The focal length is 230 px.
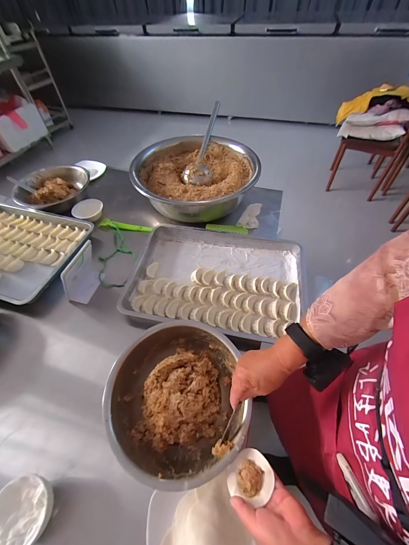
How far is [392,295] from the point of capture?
0.30 metres

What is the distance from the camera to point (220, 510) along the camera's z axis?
1.367 ft

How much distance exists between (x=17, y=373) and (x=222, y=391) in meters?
0.66

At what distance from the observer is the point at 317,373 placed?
14.66 inches

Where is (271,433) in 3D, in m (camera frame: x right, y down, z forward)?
(0.291, 0.701, 1.061)

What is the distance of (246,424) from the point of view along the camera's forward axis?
1.411ft

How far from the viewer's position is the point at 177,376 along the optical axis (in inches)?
19.05

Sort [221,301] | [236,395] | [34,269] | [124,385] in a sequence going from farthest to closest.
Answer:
1. [34,269]
2. [221,301]
3. [124,385]
4. [236,395]

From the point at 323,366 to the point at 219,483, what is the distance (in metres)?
0.29

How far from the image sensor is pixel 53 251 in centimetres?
76.9

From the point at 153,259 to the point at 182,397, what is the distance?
16.30 inches

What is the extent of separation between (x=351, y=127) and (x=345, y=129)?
0.115ft

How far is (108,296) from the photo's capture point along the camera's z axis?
28.55 inches

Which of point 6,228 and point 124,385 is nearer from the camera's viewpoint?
point 124,385

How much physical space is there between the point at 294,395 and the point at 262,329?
0.562 ft

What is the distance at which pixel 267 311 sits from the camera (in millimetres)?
645

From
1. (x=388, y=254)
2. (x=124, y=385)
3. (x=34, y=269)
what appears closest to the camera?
(x=388, y=254)

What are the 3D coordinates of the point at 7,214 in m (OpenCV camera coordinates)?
(-0.778, -0.232, 0.883)

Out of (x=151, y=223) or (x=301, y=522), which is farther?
(x=151, y=223)

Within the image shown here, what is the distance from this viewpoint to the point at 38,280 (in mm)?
702

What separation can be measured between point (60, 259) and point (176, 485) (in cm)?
68.4

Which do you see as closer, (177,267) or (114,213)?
(177,267)

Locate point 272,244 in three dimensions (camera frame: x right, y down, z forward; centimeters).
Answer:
(22.6, -9.6, 77.5)
